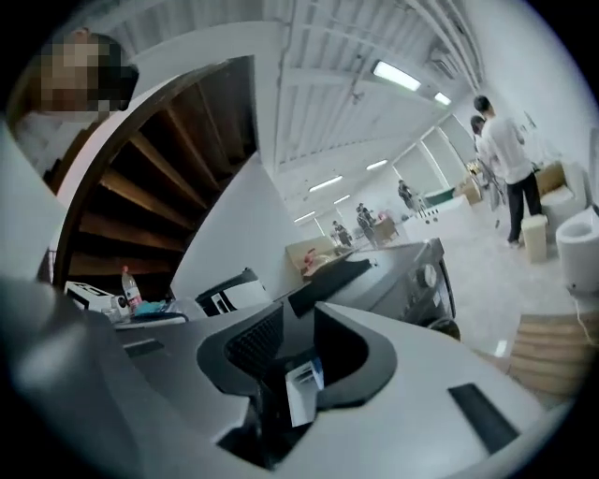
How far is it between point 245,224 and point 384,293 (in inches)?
63.92

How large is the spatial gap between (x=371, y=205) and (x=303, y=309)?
6067mm

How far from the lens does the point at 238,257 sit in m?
1.568

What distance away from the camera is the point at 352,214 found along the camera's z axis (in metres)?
5.813

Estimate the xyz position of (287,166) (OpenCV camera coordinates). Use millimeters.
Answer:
(-247, -1359, 2582)

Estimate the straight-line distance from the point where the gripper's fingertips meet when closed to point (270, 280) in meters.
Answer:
1.622

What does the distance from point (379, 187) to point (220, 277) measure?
19.958 feet

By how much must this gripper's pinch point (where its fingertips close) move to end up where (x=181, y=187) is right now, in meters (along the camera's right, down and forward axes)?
(-1.005, -0.475, 0.856)

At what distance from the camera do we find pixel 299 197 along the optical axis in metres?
4.416

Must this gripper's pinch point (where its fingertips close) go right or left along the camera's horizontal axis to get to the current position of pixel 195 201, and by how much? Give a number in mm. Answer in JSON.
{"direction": "left", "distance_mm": 1069}

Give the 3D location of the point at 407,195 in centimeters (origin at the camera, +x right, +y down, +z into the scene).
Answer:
(405.5, -156.9, 455.7)

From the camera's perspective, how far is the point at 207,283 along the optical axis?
1.432 metres

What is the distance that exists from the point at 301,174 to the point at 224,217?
7.807 feet

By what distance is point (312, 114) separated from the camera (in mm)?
1722

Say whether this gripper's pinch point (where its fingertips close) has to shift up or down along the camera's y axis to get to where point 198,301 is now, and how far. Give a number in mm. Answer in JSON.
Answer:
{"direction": "down", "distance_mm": 451}

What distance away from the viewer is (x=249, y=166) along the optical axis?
5.754 feet

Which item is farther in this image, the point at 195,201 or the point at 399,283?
the point at 195,201

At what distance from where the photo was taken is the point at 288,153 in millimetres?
2401

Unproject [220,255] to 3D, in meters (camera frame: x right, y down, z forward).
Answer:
(-0.926, 0.215, 1.513)

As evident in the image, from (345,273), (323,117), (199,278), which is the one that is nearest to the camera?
(345,273)

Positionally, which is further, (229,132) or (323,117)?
(323,117)

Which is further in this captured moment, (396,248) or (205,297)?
(205,297)

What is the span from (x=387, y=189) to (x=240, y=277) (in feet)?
19.739

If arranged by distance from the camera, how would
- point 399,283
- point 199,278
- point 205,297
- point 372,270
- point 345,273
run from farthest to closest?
point 199,278 → point 205,297 → point 345,273 → point 372,270 → point 399,283

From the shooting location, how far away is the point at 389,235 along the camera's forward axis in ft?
14.795

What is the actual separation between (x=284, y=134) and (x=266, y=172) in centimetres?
71.8

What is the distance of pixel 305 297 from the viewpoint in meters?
0.555
